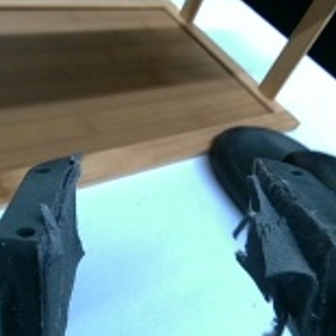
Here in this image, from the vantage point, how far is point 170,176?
0.357 m

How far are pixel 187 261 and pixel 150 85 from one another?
0.184 metres

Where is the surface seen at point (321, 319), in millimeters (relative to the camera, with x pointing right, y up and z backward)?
(25, -25, -80)

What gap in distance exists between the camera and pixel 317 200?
90 mm

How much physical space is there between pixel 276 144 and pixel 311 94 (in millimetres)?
181

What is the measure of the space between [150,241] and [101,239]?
0.034 meters

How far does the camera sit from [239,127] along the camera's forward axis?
404 millimetres

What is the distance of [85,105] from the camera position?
37.1 cm

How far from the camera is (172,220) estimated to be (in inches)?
12.84

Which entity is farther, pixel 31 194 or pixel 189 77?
pixel 189 77

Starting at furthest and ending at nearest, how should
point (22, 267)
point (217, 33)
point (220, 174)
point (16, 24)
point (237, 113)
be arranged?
point (217, 33) > point (237, 113) > point (16, 24) > point (220, 174) > point (22, 267)

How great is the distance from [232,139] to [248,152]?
0.64 inches

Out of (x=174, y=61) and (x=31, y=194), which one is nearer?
(x=31, y=194)

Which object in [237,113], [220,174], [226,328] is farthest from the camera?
[237,113]

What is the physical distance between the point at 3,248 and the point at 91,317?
191 mm

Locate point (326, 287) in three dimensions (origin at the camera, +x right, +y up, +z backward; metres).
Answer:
(0.025, -0.019, -0.078)

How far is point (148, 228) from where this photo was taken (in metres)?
0.311

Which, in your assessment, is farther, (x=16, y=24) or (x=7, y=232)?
(x=16, y=24)

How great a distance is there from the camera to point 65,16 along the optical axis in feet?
1.503

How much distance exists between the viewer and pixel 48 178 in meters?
0.096

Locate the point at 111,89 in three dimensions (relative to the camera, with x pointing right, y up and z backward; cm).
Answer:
(-4.9, 6.6, -40.0)

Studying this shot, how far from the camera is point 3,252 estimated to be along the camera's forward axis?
0.239ft

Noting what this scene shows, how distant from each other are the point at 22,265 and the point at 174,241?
24.3 cm
